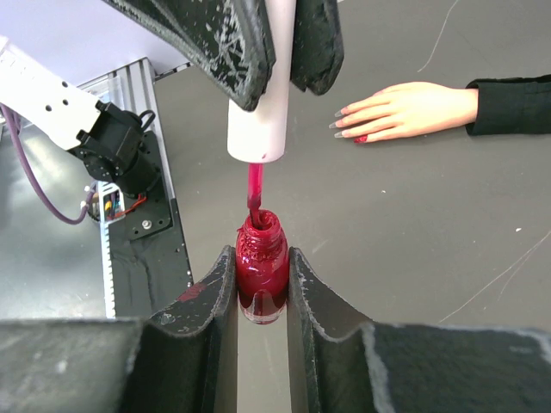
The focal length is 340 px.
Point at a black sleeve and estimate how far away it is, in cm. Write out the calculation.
Position in the image: (513, 105)
Edges: (507, 79), (509, 133)
Apparent size = sqrt((509 - 507)**2 + (133 - 79)**2) = 54 px
Actual size ~ 6.9 cm
Distance from the camera = focal length * actual size / apparent size = 340 * 6.9 / 54 = 43.4 cm
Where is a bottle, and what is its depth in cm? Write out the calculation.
Position in the image: (261, 247)
Edges: (236, 267), (288, 267)
Apparent size = 288 - 236 = 52 px
Actual size ~ 1.9 cm
Distance from the camera = focal length * actual size / apparent size = 340 * 1.9 / 52 = 12.4 cm
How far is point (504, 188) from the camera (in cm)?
42.2
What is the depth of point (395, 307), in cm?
39.1
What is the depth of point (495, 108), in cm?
42.5
